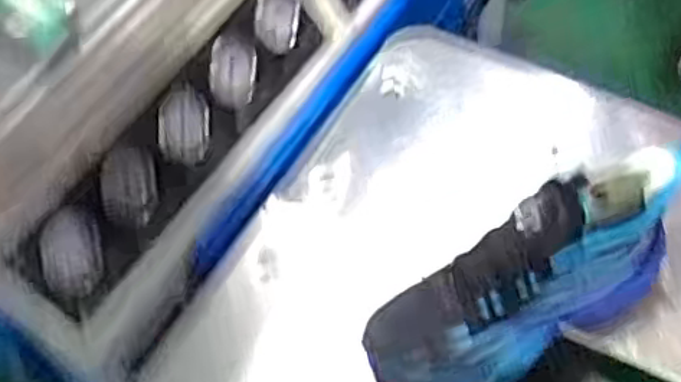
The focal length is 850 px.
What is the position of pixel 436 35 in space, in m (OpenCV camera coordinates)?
(0.095, -0.152, 0.840)

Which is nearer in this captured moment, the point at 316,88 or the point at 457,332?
the point at 457,332

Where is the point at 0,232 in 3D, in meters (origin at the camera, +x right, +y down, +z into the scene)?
(-0.283, 0.035, 0.717)

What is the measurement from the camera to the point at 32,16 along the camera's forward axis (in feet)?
1.705

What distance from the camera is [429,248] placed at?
0.750 meters

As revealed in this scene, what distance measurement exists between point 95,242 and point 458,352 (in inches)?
13.59

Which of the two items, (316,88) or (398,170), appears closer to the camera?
(398,170)

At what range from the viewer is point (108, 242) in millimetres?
767

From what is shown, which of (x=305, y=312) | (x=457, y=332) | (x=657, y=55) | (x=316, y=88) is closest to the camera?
(x=457, y=332)

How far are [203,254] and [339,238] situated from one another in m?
0.151

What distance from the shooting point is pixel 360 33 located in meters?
0.957

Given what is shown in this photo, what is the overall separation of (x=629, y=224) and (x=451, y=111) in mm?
259

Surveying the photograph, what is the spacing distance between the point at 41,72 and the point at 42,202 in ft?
0.803

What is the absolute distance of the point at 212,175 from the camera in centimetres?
82.4

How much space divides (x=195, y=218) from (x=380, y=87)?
0.215 meters

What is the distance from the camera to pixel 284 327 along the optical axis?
683 mm

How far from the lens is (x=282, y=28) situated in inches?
34.92

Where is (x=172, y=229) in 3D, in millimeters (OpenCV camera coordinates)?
(-157, 36, 801)

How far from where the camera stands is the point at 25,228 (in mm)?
724

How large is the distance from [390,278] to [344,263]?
1.66 inches

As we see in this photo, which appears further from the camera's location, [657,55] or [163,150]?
[657,55]

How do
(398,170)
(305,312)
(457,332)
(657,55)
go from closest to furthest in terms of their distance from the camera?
(457,332) < (305,312) < (398,170) < (657,55)

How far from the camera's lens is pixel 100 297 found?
0.754 metres
